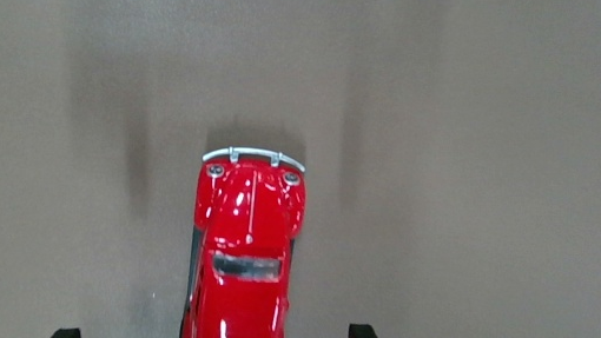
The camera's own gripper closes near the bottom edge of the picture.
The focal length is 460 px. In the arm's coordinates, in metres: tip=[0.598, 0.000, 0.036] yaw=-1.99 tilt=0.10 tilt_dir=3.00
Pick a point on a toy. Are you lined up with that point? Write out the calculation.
Toy: at (251, 189)
Where the gripper would land: (218, 321)
Error right in the picture ≈ 0.013 m
Error up in the picture ≈ 0.050 m
Picture right, in the arm's axes = (cos(yaw), sin(yaw)) = (cos(-1.99), sin(-1.99)) = (-0.407, -0.913)
Picture up, in the arm's axes = (-sin(yaw), cos(yaw)) = (0.913, -0.407)
Move = error right * picture right + error up * picture up = 0.013 * (-0.407, -0.913) + 0.050 * (0.913, -0.407) = (0.040, -0.032) m
New position = tip + move = (0.598, 0.000) + (0.040, -0.032) = (0.638, -0.032) m
Length of the move = sqrt(0.040^2 + (-0.032)^2) = 0.051 m
Lined up (within 0.02 m)? 0.051 >= 0.02, so no
